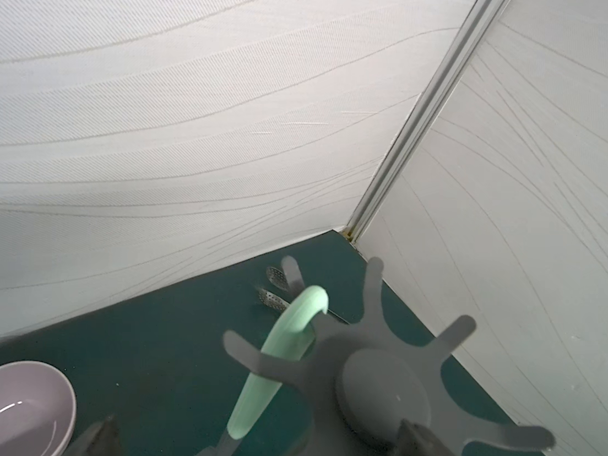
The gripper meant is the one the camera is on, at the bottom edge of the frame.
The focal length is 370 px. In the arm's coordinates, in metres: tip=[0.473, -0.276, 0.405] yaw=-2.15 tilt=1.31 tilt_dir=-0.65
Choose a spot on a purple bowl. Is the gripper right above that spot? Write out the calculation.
Purple bowl: at (11, 417)
Spot straight below the gripper: below the image
Offset right in the image ~ -0.173 m
Offset up in the image ~ 0.137 m
Image right, in the arm's axes = (cos(yaw), sin(yaw)) = (cos(-2.15), sin(-2.15)) = (-0.547, -0.837)
Image up, in the arm's axes = (-sin(yaw), cos(yaw)) = (0.837, -0.547)
Move = offset right * image right + offset up * image up = -0.173 * (-0.547, -0.837) + 0.137 * (0.837, -0.547) = (0.209, 0.070) m
Target = tip + move = (0.473, -0.276) + (0.209, 0.070) = (0.682, -0.206) m
Length of the move = sqrt(0.209**2 + 0.070**2) = 0.220 m
Lined up (within 0.02 m)? 0.220 >= 0.02, so no
